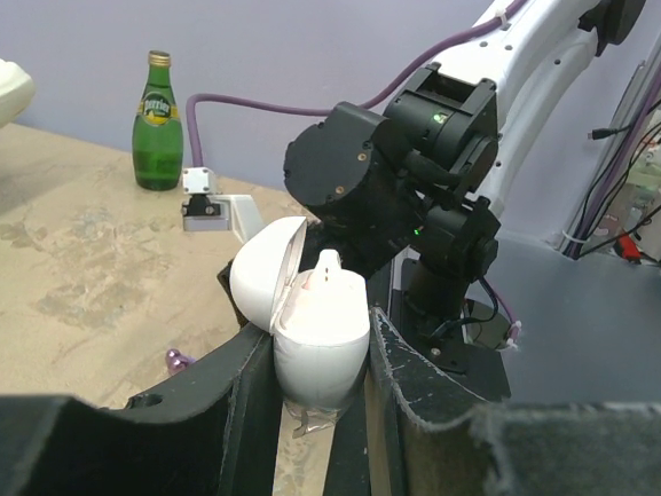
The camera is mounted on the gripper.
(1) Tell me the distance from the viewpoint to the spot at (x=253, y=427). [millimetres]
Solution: 103
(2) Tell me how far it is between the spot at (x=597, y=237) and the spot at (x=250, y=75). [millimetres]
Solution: 632
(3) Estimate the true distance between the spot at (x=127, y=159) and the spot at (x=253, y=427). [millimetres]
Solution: 727
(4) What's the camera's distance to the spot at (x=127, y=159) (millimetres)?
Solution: 734
